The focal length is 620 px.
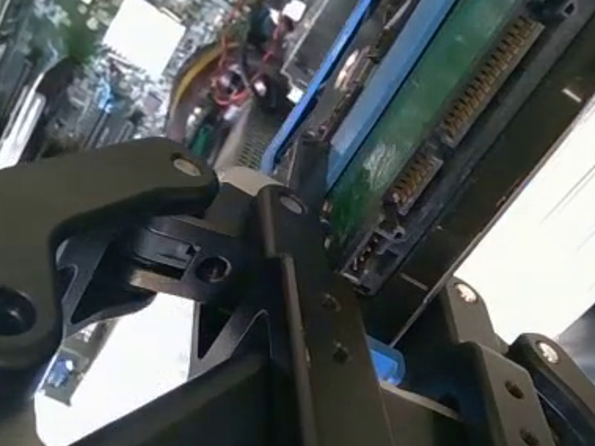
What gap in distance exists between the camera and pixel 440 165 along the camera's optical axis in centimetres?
11.4

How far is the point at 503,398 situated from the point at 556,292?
55.0 cm

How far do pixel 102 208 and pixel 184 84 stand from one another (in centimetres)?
32.9

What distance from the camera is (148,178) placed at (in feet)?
0.336

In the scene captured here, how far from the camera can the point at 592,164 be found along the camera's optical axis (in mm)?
518

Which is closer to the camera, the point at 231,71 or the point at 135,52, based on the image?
the point at 231,71

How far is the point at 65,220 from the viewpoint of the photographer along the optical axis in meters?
0.085

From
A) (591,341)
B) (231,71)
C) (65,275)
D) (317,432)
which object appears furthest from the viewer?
(591,341)

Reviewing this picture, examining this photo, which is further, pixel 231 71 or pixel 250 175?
pixel 231 71

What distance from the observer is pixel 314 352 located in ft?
0.270

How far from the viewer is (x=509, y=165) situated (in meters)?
0.109

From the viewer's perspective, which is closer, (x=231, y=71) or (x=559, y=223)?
(x=231, y=71)

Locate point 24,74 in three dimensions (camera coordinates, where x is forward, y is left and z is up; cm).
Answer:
(47.5, 20.5, 11.2)

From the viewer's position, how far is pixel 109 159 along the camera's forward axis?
4.02 inches

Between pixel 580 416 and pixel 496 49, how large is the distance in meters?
0.065

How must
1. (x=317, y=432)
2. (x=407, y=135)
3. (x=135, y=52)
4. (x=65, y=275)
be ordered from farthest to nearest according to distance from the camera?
1. (x=135, y=52)
2. (x=407, y=135)
3. (x=65, y=275)
4. (x=317, y=432)

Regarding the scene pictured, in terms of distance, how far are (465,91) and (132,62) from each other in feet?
1.313

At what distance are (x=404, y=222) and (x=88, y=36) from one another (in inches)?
16.06

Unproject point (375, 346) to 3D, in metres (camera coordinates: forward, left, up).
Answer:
(0.121, -0.015, -0.024)

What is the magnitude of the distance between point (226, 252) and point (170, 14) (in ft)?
1.248

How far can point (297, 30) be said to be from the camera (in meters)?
0.340

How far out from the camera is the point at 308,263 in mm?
101

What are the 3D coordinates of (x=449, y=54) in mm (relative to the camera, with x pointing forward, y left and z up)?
(119, -30, 33)
